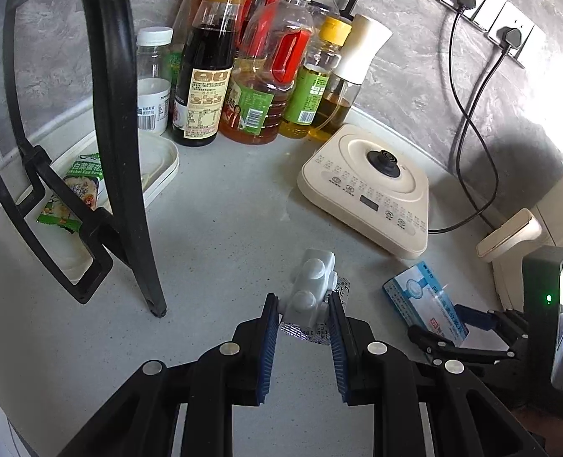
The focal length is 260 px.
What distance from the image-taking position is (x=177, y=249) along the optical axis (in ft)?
0.673

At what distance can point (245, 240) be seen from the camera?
231 mm

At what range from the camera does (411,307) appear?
210mm

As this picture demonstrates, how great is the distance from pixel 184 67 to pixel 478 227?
0.551 metres

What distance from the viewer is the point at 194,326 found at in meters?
0.171

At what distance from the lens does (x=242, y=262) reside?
217 mm

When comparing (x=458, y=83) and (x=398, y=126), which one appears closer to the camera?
(x=458, y=83)

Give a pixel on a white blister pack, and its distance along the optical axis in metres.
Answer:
[312, 281], 0.125 metres

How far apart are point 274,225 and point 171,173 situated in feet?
0.383

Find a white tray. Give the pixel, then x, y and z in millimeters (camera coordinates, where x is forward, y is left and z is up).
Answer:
(160, 169), at (227, 119, 58)

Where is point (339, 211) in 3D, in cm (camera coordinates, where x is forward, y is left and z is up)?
(26.1, -5.9, 1.7)

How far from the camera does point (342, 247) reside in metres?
0.262

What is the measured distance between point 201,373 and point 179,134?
280 mm

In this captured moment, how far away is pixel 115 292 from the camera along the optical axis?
16.5 cm

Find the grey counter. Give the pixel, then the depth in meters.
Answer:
(217, 262), 0.209 meters

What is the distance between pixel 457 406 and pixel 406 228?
0.256 metres

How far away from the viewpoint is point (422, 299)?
0.716ft

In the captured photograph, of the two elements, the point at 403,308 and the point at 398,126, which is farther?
the point at 398,126

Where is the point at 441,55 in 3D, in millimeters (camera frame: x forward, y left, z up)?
(275, -241, 276)

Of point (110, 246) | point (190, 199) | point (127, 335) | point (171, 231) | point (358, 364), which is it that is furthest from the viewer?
point (190, 199)

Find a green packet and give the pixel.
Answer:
(79,191)

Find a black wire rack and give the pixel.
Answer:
(121, 157)
